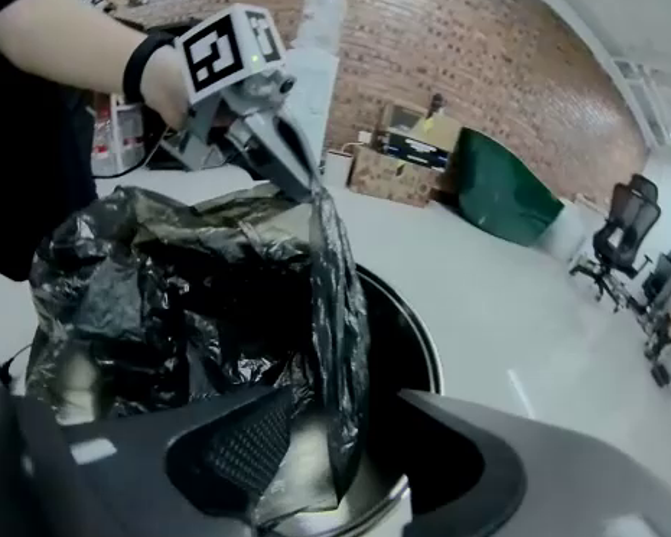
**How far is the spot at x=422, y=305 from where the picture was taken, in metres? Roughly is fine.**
0.67 metres, roughly.

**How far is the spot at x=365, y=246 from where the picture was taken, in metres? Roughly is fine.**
0.91 metres, roughly.

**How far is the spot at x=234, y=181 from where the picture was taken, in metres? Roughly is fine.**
1.28 metres, roughly.

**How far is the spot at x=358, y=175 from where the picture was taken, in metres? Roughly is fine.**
1.48 metres, roughly.

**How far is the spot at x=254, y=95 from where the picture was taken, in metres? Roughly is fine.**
0.16 metres, roughly.

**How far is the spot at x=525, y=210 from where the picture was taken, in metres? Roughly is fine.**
1.39 metres, roughly.

